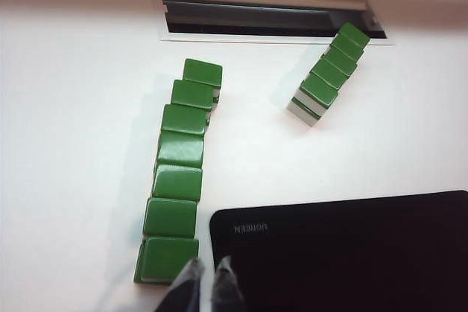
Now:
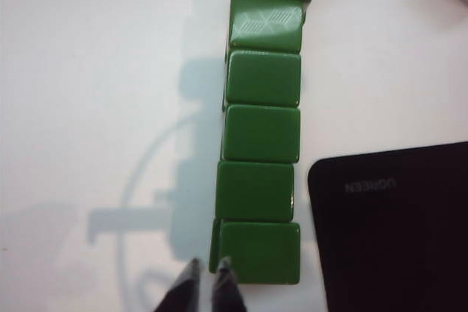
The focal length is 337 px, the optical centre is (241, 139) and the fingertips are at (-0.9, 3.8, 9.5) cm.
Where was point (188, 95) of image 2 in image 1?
[130, 164]
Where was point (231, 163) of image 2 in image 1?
[156, 200]
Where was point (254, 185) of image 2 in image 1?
[171, 214]
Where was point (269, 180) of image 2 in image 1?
[180, 211]
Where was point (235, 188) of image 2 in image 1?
[158, 215]
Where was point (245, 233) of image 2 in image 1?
[163, 244]
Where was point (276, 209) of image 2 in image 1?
[184, 229]
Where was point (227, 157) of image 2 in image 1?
[154, 196]
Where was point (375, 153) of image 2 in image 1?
[255, 207]
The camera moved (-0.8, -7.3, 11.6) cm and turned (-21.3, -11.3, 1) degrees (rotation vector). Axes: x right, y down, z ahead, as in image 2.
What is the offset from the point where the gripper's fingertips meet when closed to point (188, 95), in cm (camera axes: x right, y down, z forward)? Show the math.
Same point in image 1: (130, 164)
Lens distortion: small
Corrected for the turn = (130, 164) rotated by (21.3, 11.3, -1) degrees = (197, 38)
Disparity in y = 38 - 95 = -57 px
Pixels from centre = 38 - 139 = -101 px
Depth = (focal length · move down - pixels from centre · move ahead) / disparity = (337 · (-7.3) - (-101) · 11.6) / (-57) = (-2460.1 - (-1171.6)) / (-57) = -1288.5 / (-57) = 22.6 cm
Right of the camera = (x - centre x) · depth / focal length = (188 - 241) · 22.6 / 337 = -3.6 cm
Down from the camera = (y - centre y) · depth / focal length = (95 - 139) · 22.6 / 337 = -3.0 cm
Offset = (right, down, depth) - fingertips = (-3.6, -3.0, 22.6) - (-0.9, 3.8, 9.5) = (-2.7, -6.8, 13.1) cm
Would closing now pinch that exact spot? no
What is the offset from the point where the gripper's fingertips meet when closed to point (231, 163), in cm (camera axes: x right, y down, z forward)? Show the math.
Same point in image 1: (156, 200)
Lens distortion: small
Corrected for the turn = (156, 200) rotated by (21.3, 11.3, -1) degrees = (225, 74)
Disparity in y = 74 - 163 = -89 px
Pixels from centre = 74 - 139 = -65 px
Depth = (focal length · move down - pixels from centre · move ahead) / disparity = (337 · (-7.3) - (-65) · 11.6) / (-89) = (-2460.1 - (-754)) / (-89) = -1706.1 / (-89) = 19.2 cm
Right of the camera = (x - centre x) · depth / focal length = (231 - 241) · 19.2 / 337 = -0.6 cm
Down from the camera = (y - centre y) · depth / focal length = (163 - 139) · 19.2 / 337 = 1.4 cm
Offset = (right, down, depth) - fingertips = (-0.6, 1.4, 19.2) - (-0.9, 3.8, 9.5) = (0.3, -2.4, 9.7) cm
Would closing now pinch that exact spot? no
